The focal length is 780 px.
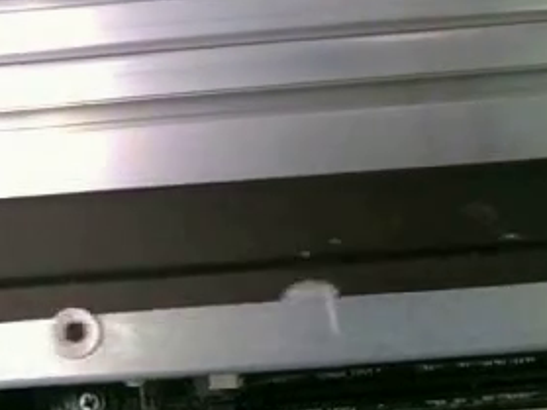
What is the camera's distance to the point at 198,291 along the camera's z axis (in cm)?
7.6

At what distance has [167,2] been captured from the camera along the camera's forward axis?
25.9 centimetres

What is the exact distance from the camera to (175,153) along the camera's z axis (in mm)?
263

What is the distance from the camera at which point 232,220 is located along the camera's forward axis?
0.075 m

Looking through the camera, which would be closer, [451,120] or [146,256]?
[146,256]

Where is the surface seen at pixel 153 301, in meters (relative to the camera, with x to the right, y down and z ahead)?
(-0.011, 0.009, 0.076)

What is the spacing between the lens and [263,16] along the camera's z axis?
10.12 inches

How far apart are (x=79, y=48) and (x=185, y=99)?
0.038m

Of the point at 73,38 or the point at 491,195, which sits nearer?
the point at 491,195

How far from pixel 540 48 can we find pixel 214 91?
0.109m

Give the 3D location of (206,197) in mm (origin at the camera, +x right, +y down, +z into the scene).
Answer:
(-6, -1, 75)

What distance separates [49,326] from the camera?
0.077 m

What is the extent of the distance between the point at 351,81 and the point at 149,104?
68mm

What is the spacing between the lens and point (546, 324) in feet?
0.240

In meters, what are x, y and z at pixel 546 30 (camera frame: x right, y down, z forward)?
(0.090, -0.058, 0.252)

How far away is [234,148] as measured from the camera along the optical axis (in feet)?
0.859

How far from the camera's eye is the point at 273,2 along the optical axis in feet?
0.841

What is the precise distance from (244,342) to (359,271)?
0.013 meters

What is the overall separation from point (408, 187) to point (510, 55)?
0.198 m
